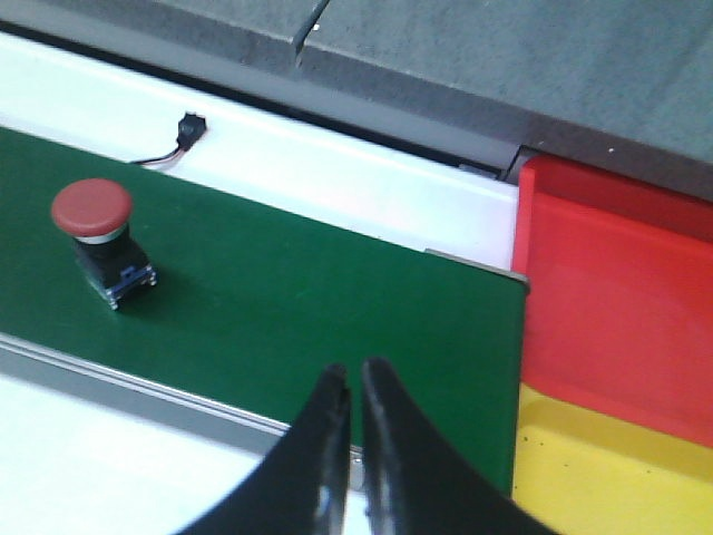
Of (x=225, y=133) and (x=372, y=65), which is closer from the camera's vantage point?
(x=372, y=65)

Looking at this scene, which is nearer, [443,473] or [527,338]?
[443,473]

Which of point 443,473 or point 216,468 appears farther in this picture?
point 216,468

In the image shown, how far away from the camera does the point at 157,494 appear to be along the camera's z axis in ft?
1.111

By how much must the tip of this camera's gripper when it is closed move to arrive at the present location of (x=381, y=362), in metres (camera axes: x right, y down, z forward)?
(0.003, -0.010, -0.004)

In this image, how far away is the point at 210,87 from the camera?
56.9 centimetres

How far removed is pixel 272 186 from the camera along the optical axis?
0.500 meters

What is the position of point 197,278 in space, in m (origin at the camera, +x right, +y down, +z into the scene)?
(-0.099, 0.015, 0.352)

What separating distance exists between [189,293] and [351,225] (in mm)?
180

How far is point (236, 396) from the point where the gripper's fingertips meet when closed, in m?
0.212

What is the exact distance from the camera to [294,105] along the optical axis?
0.557 metres

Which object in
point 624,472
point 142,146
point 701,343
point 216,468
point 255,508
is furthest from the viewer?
point 142,146

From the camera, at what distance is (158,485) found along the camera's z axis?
1.121 ft

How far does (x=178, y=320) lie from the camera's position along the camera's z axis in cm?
33.3

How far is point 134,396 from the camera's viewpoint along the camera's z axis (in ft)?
1.219

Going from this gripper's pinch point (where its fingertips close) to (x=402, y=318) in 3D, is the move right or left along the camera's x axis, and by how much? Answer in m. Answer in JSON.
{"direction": "right", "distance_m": 0.029}

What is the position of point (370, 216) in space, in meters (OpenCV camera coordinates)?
(0.016, -0.034, 0.495)

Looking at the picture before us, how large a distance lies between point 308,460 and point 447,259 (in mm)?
326

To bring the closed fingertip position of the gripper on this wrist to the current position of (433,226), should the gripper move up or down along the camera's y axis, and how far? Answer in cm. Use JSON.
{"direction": "up", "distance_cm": 5.7}

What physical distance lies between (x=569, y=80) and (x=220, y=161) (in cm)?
33.0

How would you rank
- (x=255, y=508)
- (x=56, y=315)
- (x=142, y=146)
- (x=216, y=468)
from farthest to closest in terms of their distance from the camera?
(x=142, y=146), (x=216, y=468), (x=56, y=315), (x=255, y=508)

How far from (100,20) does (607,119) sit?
0.475 metres

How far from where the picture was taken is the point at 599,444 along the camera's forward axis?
0.392 meters

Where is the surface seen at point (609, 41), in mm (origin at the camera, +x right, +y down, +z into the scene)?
(260, -215, 560)

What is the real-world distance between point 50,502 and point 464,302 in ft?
0.926

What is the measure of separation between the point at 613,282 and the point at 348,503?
0.302 metres

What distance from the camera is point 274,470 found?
0.074m
